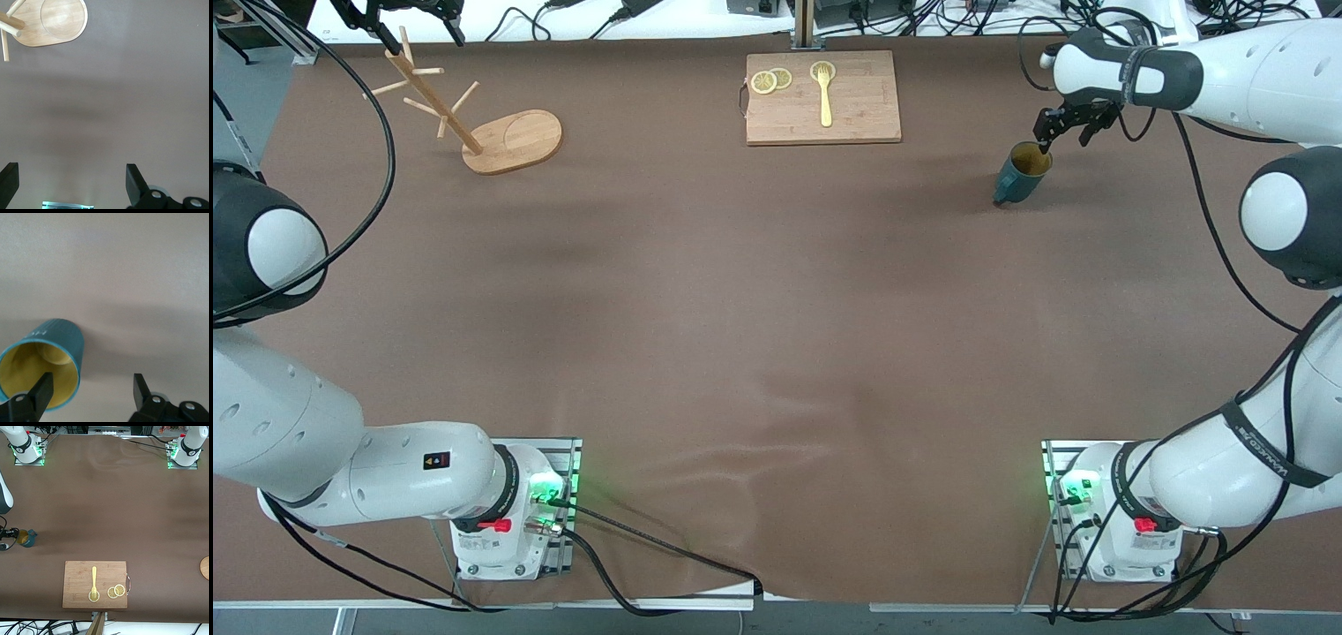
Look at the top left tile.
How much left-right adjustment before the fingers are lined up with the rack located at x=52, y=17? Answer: Left 78 mm.
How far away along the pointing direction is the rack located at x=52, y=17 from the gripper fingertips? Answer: 350 mm.
